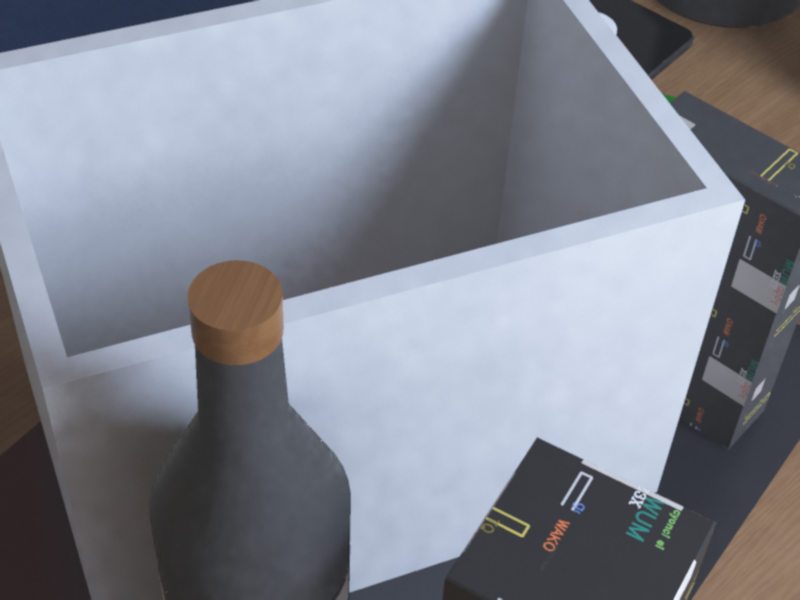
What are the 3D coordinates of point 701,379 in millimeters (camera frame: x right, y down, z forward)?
(164, 43, 768)

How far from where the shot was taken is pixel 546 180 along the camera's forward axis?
30.34 inches

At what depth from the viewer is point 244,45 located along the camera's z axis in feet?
2.249

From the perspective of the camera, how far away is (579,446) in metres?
0.701

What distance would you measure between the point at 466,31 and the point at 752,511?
29.8 centimetres

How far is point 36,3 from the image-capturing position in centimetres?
209.7

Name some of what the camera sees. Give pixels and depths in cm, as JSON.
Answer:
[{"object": "bottle", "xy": [248, 463], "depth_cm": 48.7}]

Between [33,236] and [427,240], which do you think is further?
[427,240]

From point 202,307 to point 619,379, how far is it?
0.926 feet

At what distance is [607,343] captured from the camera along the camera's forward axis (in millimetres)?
644

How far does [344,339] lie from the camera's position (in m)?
0.569

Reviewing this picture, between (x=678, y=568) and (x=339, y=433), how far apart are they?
18.2cm

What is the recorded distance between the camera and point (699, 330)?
2.183 feet

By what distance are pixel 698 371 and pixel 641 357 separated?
0.115 m

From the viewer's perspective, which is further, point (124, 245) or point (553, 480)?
point (124, 245)

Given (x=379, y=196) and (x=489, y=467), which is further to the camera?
(x=379, y=196)

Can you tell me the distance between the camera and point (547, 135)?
754 mm

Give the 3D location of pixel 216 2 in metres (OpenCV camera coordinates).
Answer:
(-0.274, -0.444, 2.115)
